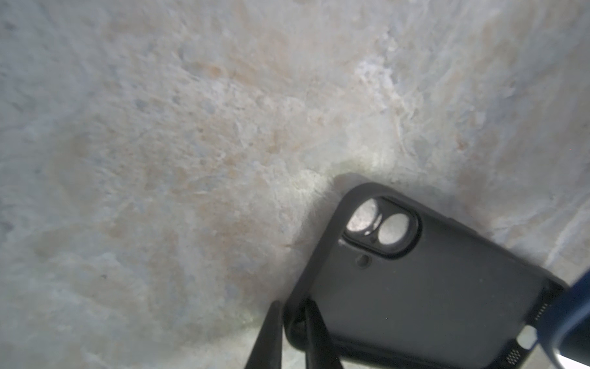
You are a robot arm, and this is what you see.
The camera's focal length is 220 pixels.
How far off is the surface at <176, 181> from whoever took this picture?
A: 7.6 centimeters
B: 19.4 centimeters
C: 12.1 centimeters
A
How far off is the marble desk at <189, 122> from whoever took this picture?
A: 25.0 centimeters
B: 13.4 centimeters
C: 7.2 centimeters
C
How far off is the case at <426, 291> from whoever took this picture?
A: 17.7 centimeters
B: 6.7 centimeters
C: 10.9 centimeters
D: 4.1 centimeters
C
How far off is the surface at <101, 1> from whoever took this picture?
A: 1.8 centimeters
B: 4.0 centimeters
C: 2.7 centimeters
D: 6.1 centimeters
D
How far off is the surface at <148, 51> from whoever took this picture?
A: 1.9 centimeters
B: 3.5 centimeters
C: 6.6 centimeters
D: 12.3 centimeters
C
How far off is the surface at <462, 361> from whoever took this picture?
A: 4.2 centimeters
B: 13.3 centimeters
C: 6.2 centimeters
D: 9.0 centimeters
B
